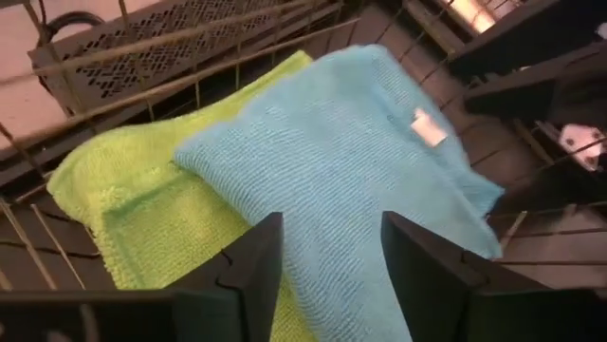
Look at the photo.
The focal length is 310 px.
Between the teal towel @ (361, 162) and the spot at (251, 45), the more distant from the lens is the spot at (251, 45).
From where the picture was taken, the spot at (128, 123) is about 19.4 centimeters away.
The estimated depth of the folded lime green towel @ (143, 199) from the camera is 15.0 centimeters.
